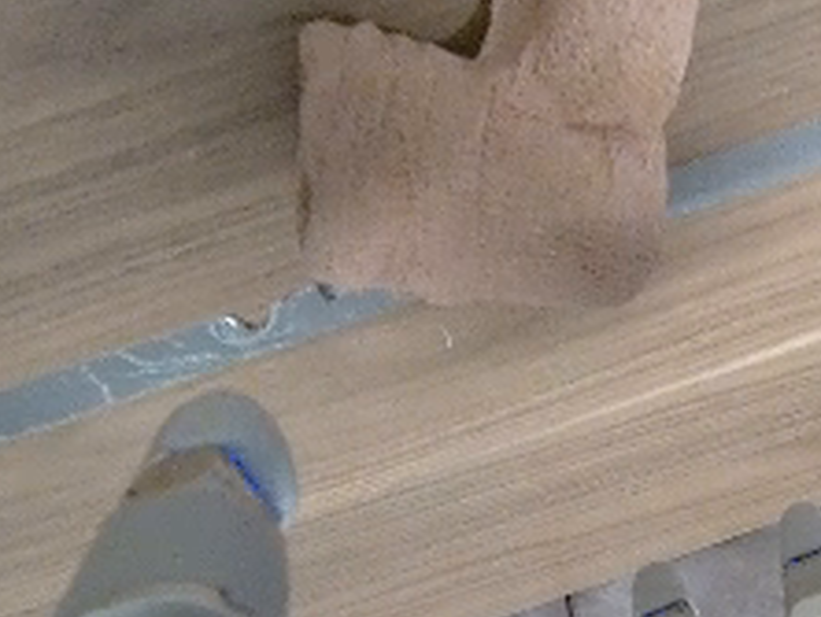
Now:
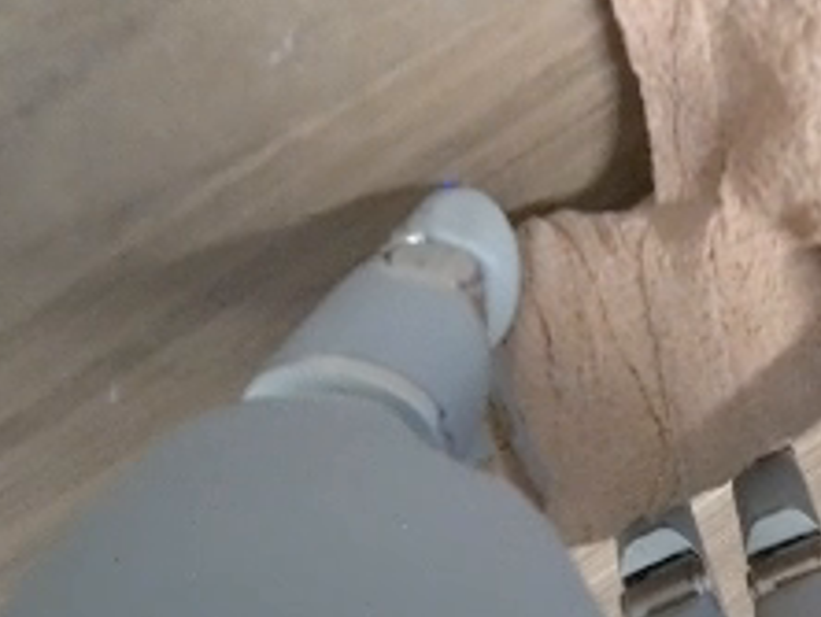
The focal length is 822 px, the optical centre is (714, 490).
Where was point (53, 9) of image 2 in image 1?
out of view
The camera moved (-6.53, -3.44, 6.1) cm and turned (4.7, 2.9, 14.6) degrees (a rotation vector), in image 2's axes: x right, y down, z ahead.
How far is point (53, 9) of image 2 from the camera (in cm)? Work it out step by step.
Match in image 1: out of view, so can't triangulate
Estimated depth ≈ 7.6 cm
